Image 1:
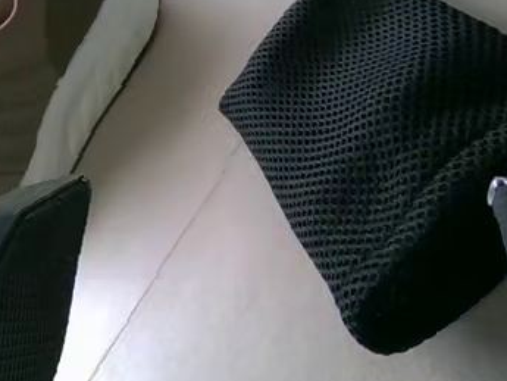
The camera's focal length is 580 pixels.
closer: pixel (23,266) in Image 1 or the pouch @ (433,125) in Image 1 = pixel (23,266) in Image 1
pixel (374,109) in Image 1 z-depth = 17 cm
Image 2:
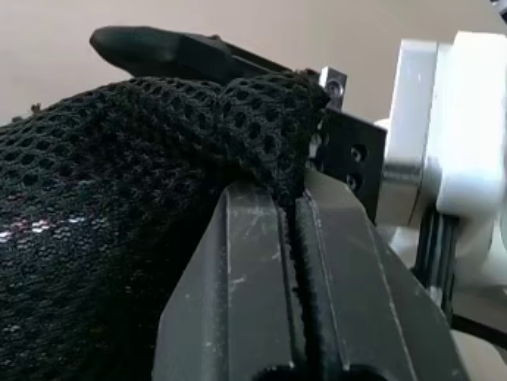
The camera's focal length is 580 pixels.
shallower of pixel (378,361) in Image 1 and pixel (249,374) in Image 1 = pixel (378,361) in Image 1
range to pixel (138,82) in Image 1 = 36 cm
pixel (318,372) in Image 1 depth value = 18 cm
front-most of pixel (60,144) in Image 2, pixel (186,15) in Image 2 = pixel (60,144) in Image 2
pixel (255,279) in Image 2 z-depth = 7 cm
